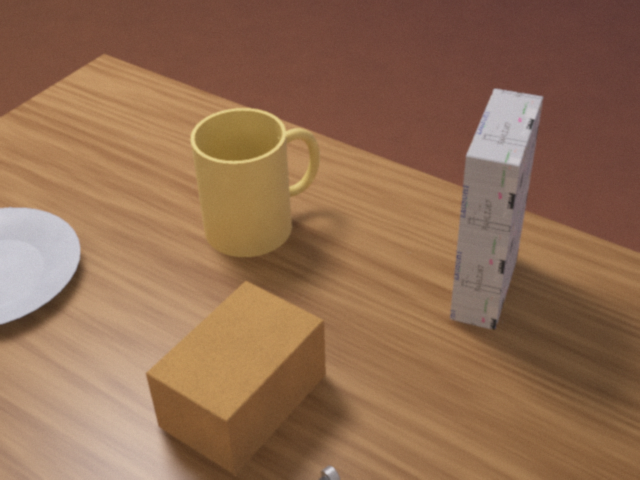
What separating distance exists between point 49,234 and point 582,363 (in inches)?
19.13

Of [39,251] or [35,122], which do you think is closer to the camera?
[39,251]

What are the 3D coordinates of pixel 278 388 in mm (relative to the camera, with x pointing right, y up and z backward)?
(-30, -107, -649)

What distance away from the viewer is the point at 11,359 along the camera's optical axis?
0.733 metres

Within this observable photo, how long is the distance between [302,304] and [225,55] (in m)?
1.846

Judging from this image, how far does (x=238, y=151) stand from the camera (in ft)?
2.742

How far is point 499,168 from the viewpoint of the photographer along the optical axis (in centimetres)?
63.7

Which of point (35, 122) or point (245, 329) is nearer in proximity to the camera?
point (245, 329)

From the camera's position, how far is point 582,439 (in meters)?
0.660

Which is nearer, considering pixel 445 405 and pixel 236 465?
pixel 236 465

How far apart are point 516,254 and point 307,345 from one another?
9.04 inches

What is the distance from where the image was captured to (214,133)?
0.812 meters

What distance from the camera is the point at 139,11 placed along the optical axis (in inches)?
107.03

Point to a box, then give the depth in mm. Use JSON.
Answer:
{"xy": [238, 375], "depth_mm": 632}

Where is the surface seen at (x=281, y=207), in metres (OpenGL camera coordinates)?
(-0.034, 0.029, -0.803)

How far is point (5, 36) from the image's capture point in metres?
2.625

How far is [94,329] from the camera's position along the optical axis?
29.75 inches

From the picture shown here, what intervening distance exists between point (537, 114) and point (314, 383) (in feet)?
0.878
